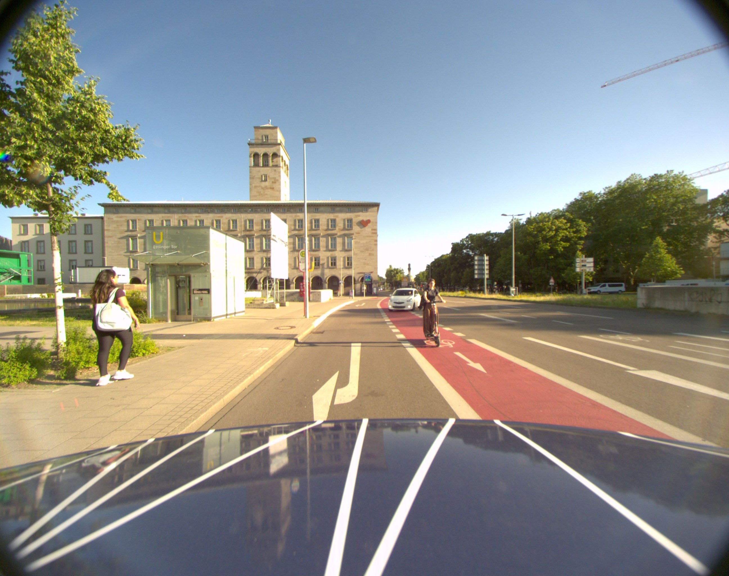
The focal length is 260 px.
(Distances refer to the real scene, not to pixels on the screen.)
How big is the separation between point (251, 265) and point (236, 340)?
53341 millimetres

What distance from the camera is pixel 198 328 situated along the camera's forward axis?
10.3 meters

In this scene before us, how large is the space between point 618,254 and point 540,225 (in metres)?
17.3

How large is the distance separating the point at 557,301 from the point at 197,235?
22558mm

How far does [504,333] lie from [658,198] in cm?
7326

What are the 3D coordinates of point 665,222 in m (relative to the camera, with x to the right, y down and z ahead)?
(61.45, -13.89, 52.45)

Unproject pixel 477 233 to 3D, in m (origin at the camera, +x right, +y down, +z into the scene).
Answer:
(32.65, -16.66, 74.54)

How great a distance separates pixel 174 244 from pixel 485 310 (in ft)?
55.2

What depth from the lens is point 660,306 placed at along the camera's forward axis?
1158 cm

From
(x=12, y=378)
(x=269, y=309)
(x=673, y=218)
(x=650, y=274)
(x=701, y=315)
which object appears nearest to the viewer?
(x=12, y=378)

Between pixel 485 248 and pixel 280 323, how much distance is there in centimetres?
7261

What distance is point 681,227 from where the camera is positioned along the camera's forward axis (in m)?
49.2

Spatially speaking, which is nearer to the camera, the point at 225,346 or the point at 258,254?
the point at 225,346

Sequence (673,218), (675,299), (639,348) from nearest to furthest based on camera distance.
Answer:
(639,348) < (675,299) < (673,218)

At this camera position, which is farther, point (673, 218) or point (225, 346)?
point (673, 218)

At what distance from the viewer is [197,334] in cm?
895

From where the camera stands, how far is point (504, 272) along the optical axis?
176 ft

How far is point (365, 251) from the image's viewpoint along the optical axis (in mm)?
56053

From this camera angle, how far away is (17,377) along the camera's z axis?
3.94 m

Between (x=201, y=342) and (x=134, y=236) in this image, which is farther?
(x=134, y=236)

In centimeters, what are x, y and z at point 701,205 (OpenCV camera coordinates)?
(6898, -1760, 5268)

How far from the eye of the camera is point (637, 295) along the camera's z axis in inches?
491

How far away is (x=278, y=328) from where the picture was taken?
10096mm
